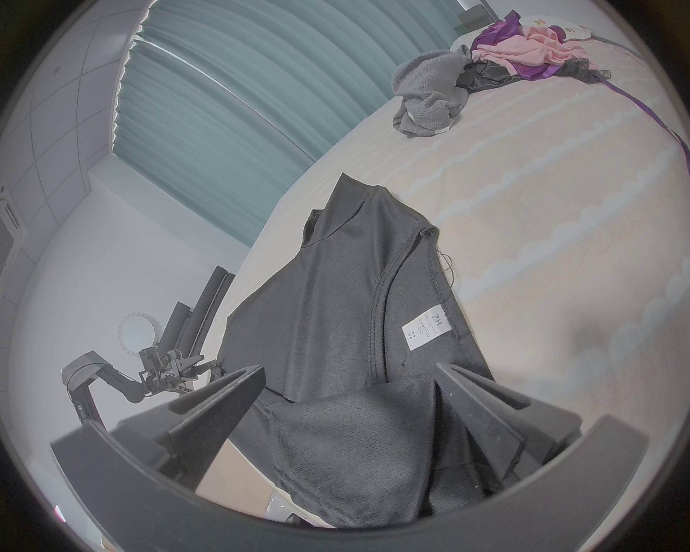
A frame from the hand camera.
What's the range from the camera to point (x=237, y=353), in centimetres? ~34.9 cm
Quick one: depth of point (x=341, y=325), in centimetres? ~17.9 cm
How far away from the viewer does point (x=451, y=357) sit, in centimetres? ~9.9 cm
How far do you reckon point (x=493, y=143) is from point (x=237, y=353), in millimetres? ~552 mm
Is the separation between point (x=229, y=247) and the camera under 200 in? yep
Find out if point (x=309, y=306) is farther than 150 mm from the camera yep
